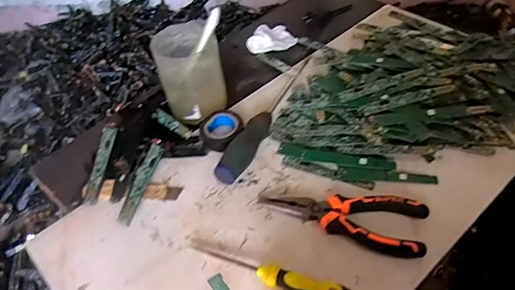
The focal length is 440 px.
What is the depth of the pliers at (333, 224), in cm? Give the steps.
Opposite edges: (258, 200), (426, 252)
True size across the view ≈ 17.0 cm
Size in the image = √((426 − 258)² + (252 − 200)²) = 176 px
Distance from the camera = focal length × true size / size in the image = 440 × 17.0 / 176 = 42.5 cm
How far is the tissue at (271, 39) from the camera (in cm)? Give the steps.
Opposite edges: (245, 45), (297, 38)
True size across the view ≈ 7.9 cm
Size in the image = √((297 − 245)² + (45 − 38)²) = 52 px
Distance from the camera = focal length × true size / size in the image = 440 × 7.9 / 52 = 66.8 cm
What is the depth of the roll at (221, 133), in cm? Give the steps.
Opposite edges: (235, 113), (205, 146)
True size across the view ≈ 5.3 cm
Size in the image = √((235 − 205)² + (146 − 113)²) = 45 px
Distance from the camera = focal length × true size / size in the image = 440 × 5.3 / 45 = 51.8 cm
